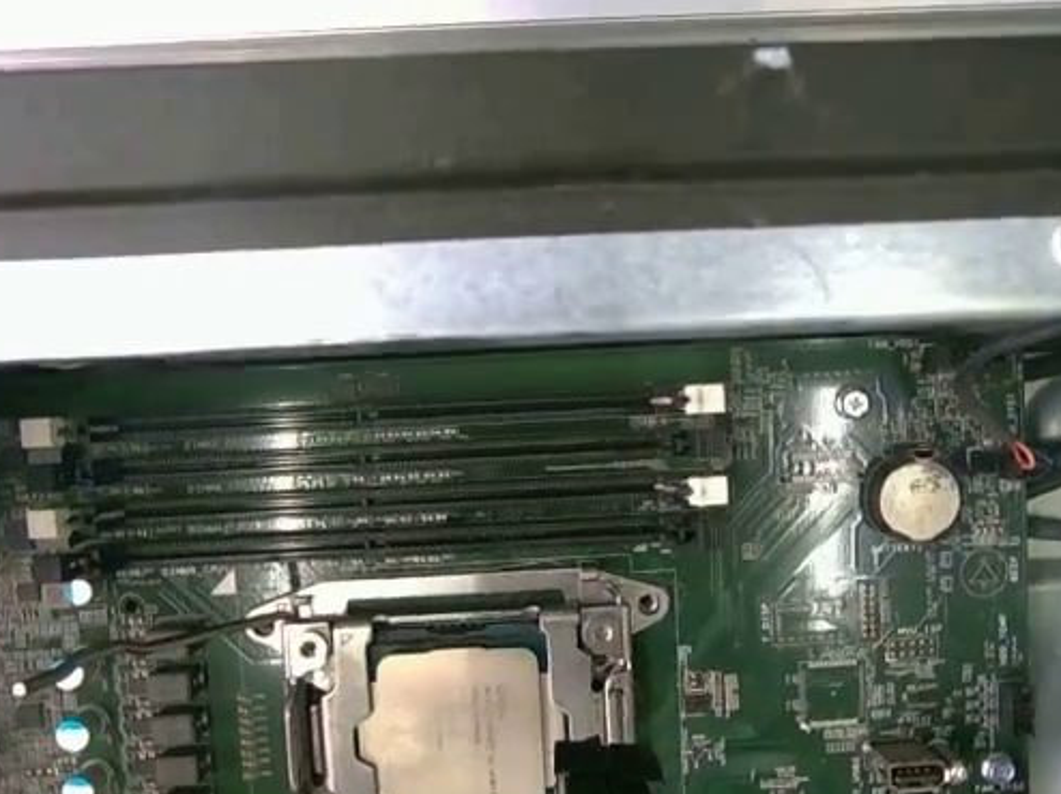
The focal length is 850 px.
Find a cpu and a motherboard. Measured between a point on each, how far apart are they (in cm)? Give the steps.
Cpu: pixel (462, 728), depth ~ 20.4 cm
Motherboard: pixel (812, 574), depth ~ 21.3 cm
Offset in the image plane ~ 9.4 cm
Depth offset = 21.3 - 20.4 = 0.9 cm
Distance = sqrt(offset in the image plane**2 + depth offset**2) = sqrt(9.4**2 + 0.9**2) = 9.4 cm
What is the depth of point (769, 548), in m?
0.213
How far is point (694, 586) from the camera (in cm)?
21.3
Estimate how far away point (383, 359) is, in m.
0.206
